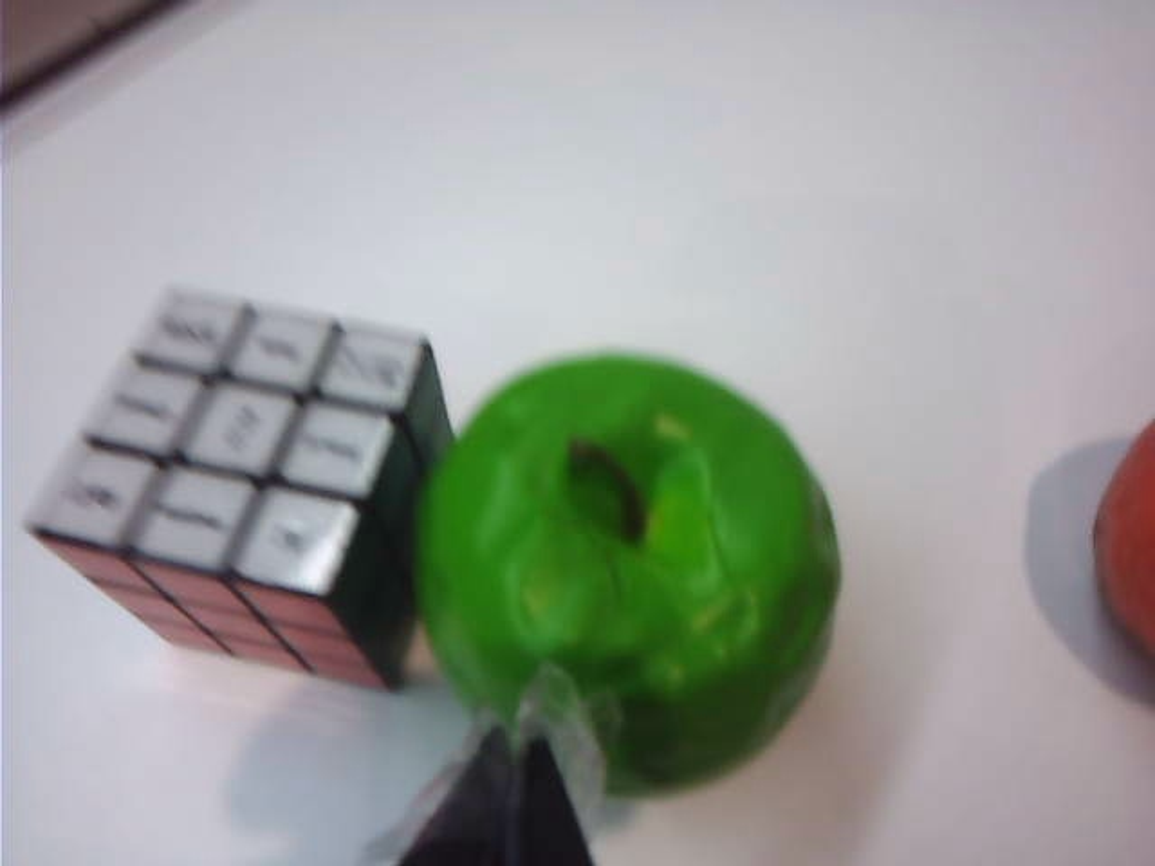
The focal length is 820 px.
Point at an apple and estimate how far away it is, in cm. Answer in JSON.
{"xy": [627, 531], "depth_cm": 13.5}
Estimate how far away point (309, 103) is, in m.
0.287
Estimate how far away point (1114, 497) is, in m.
0.180
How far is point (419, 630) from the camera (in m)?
0.194
